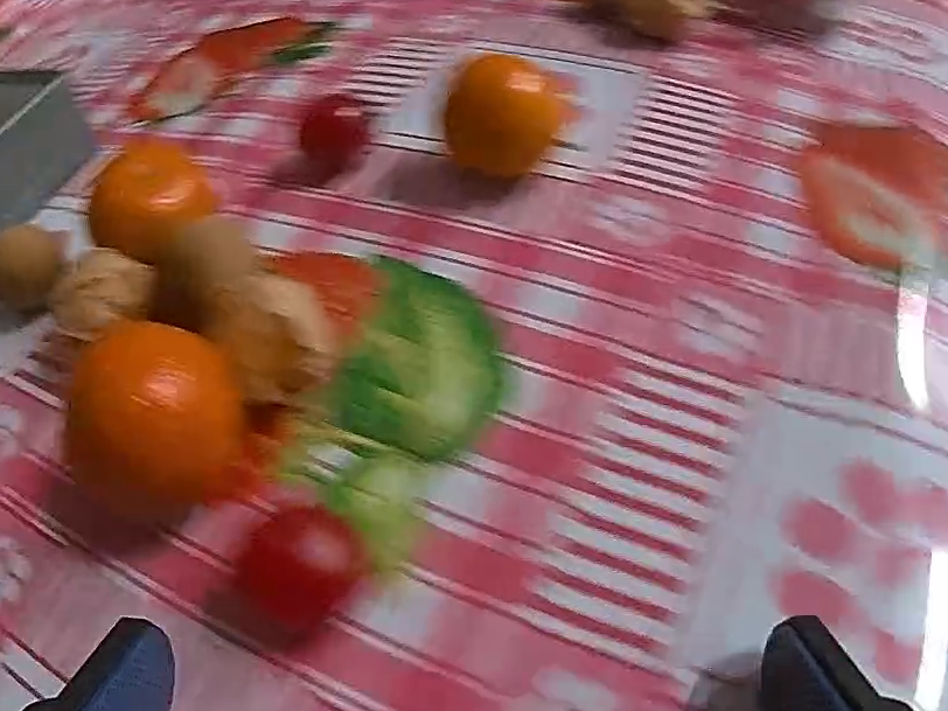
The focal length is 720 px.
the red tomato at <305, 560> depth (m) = 0.117
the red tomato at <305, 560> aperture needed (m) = 0.020
